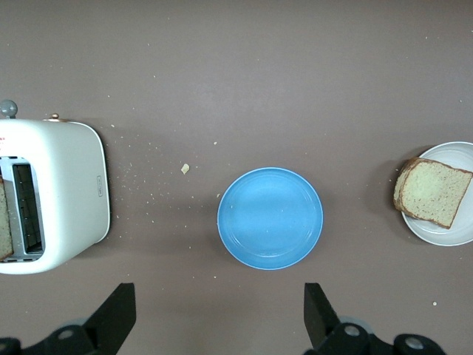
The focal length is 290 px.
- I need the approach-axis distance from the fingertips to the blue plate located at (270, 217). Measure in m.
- 0.390 metres
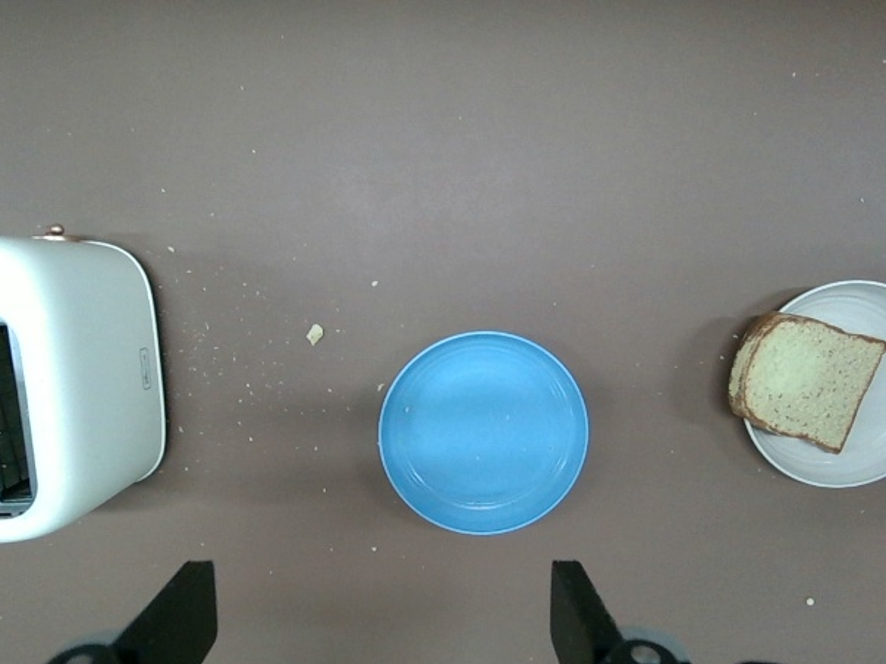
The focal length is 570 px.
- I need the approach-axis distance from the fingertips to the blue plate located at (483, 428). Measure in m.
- 0.390 metres
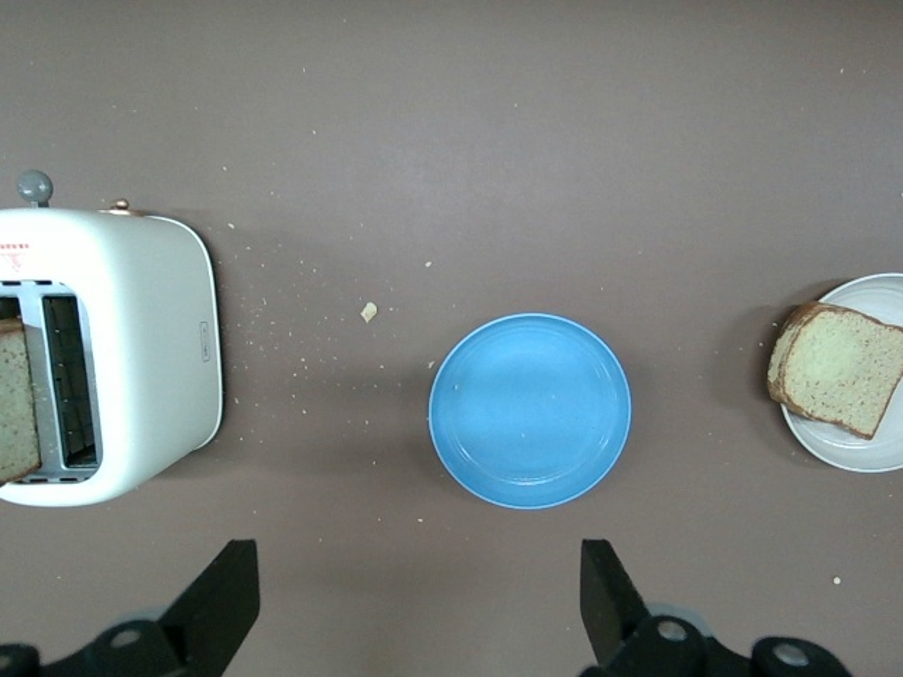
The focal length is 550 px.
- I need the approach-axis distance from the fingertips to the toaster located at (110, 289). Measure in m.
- 0.229 metres
